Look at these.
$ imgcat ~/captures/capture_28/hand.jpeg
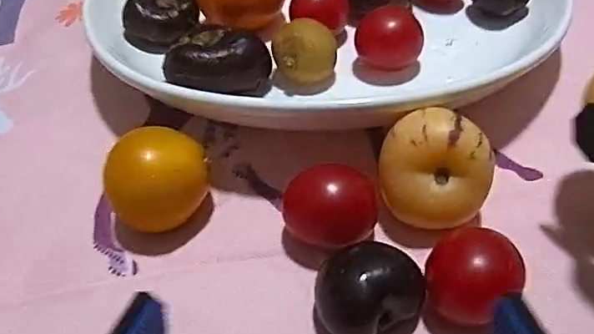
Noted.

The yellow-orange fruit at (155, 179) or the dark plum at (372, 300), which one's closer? The dark plum
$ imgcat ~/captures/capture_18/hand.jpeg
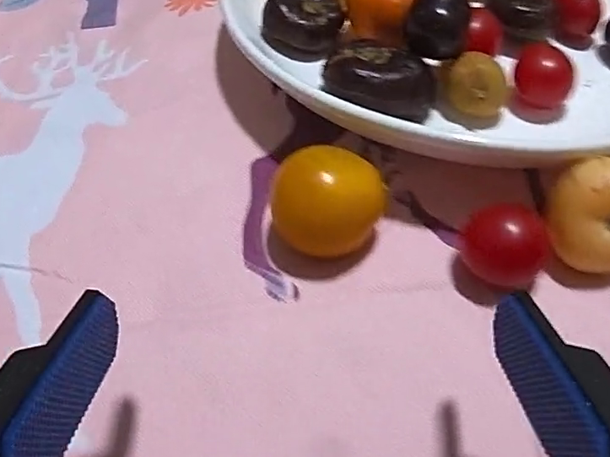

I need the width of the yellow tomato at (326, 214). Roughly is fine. 37 millimeters
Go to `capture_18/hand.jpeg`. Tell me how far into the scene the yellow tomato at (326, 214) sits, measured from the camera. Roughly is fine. 161 millimeters
